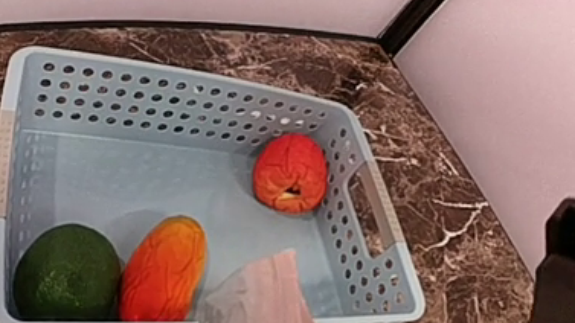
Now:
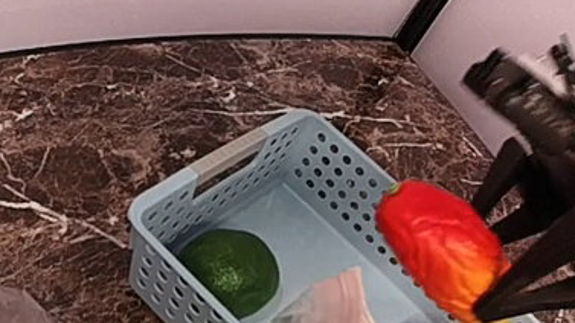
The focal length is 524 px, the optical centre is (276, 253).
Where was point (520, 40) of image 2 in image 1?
[511, 56]
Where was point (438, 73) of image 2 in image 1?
[421, 81]
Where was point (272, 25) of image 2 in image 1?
[247, 16]
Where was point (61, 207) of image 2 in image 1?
out of view
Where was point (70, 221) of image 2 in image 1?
hidden
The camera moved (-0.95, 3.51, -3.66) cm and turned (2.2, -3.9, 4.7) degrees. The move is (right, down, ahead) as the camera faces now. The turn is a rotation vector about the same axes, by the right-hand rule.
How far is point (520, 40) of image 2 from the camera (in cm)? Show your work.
In image 1: (511, 56)
Lens distortion: too large to triangulate
Depth ~ 69.7 cm
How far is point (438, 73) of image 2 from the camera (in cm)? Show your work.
In image 1: (421, 81)
Lens distortion: too large to triangulate
Depth ~ 83.4 cm
